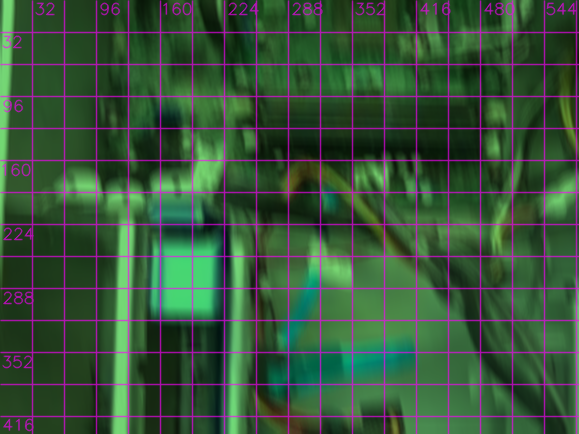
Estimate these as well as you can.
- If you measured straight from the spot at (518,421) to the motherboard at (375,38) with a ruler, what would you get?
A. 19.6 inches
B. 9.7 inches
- B.
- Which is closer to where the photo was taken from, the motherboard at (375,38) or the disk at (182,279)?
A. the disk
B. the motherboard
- A.
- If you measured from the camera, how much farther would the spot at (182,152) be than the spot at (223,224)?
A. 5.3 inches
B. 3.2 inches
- A.
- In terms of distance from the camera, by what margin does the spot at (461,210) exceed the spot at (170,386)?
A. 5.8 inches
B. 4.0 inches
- A.
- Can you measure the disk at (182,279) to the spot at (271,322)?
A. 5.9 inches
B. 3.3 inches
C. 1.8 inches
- A.
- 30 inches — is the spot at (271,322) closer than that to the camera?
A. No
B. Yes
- B.
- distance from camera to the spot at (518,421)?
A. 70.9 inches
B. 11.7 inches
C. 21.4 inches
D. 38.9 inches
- B.
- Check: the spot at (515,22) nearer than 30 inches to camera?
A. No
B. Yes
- B.
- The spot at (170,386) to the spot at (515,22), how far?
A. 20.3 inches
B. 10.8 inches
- B.
